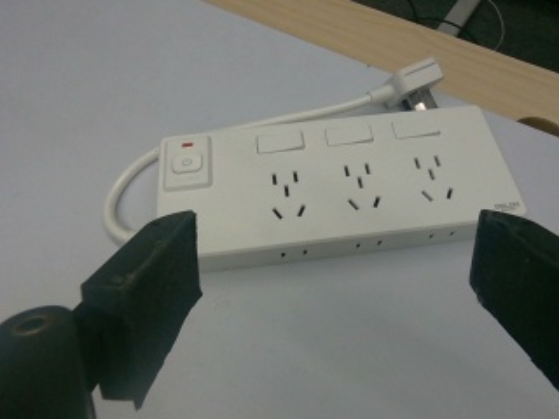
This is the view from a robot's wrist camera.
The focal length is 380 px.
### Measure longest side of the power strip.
approx. 21.1 cm

